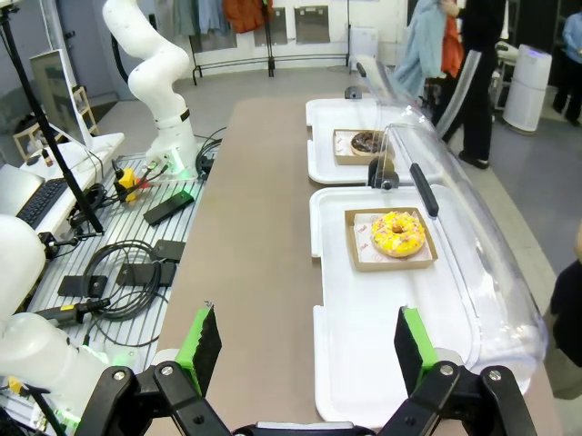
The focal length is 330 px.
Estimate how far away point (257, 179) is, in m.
0.754
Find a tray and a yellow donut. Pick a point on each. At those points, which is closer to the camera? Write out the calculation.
Tray: at (360, 390), depth ≈ 38.7 cm
Yellow donut: at (398, 236), depth ≈ 54.6 cm
Comparison: 38.7 < 54.6
Answer: tray
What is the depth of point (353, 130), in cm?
84.6
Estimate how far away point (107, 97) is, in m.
3.769
